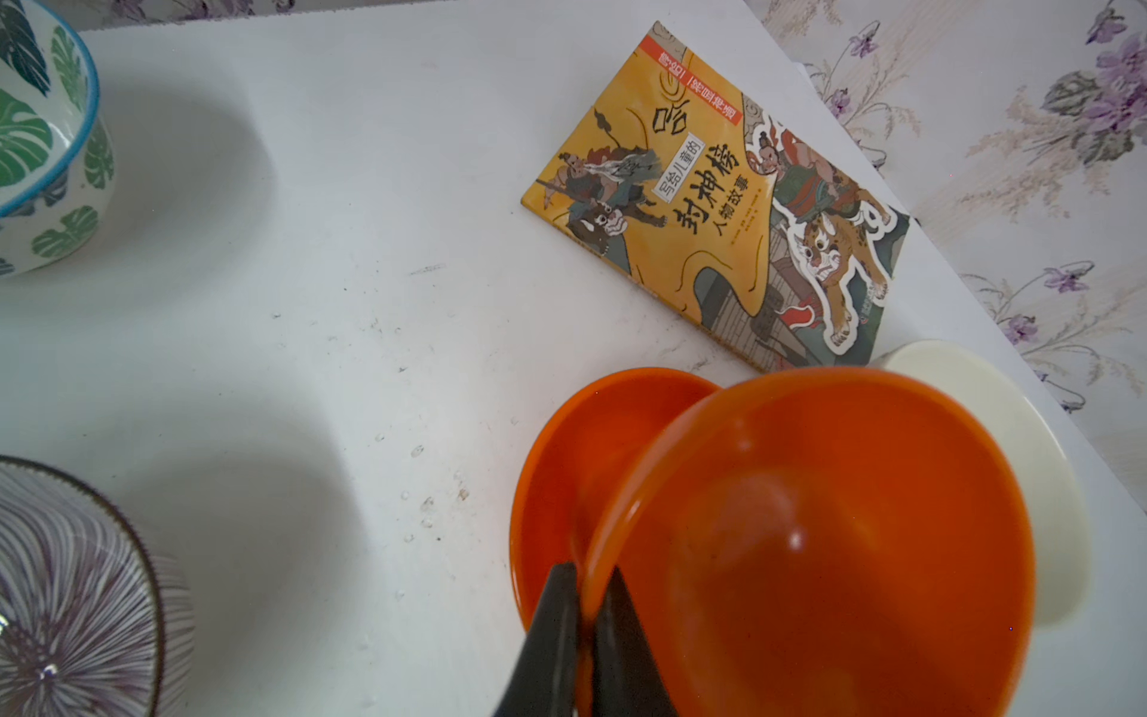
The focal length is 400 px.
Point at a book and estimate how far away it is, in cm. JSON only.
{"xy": [690, 190], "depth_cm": 26.3}
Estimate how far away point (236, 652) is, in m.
0.143
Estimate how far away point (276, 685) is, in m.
0.142
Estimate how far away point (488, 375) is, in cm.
19.9
